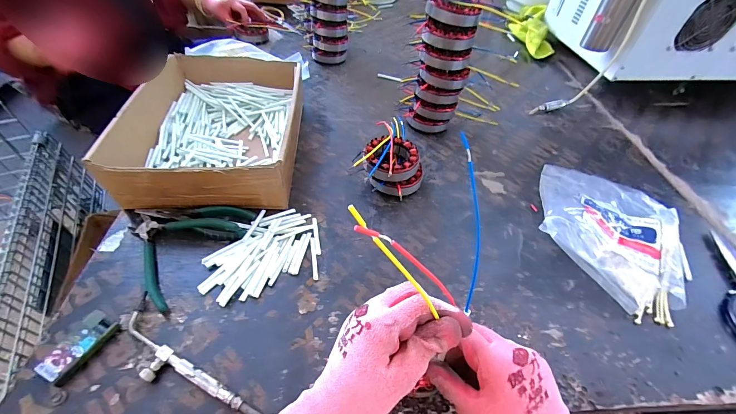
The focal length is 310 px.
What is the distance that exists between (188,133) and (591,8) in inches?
38.62

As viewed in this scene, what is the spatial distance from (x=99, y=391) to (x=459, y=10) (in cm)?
64.6

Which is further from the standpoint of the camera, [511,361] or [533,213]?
[533,213]

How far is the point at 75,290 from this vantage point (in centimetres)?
37.0

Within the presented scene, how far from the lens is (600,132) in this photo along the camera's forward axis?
0.66 m

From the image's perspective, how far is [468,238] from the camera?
45.8 centimetres

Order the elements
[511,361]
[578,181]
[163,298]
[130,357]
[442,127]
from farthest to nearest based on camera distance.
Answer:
[442,127] > [578,181] > [163,298] > [130,357] > [511,361]

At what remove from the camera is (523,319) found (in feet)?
1.26

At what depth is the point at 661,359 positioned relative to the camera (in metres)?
0.36

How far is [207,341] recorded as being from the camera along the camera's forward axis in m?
0.34

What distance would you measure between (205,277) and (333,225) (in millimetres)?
178

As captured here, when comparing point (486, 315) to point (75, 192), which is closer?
point (486, 315)

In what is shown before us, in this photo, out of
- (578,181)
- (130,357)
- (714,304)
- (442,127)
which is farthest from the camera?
(442,127)

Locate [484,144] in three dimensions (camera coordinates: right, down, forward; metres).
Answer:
(0.231, -0.123, 0.622)

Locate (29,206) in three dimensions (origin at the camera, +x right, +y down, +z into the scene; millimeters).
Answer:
(-764, -2, 708)

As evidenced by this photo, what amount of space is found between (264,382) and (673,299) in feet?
1.66

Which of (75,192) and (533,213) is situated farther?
(75,192)

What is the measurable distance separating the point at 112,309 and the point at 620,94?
1.10m

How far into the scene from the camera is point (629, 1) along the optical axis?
65.4cm

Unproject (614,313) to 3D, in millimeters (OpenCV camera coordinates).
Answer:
(311, 135, 396)

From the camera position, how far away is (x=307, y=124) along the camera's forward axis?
2.044 feet

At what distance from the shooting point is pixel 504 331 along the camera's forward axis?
373 millimetres

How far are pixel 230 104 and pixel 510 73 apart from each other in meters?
0.72
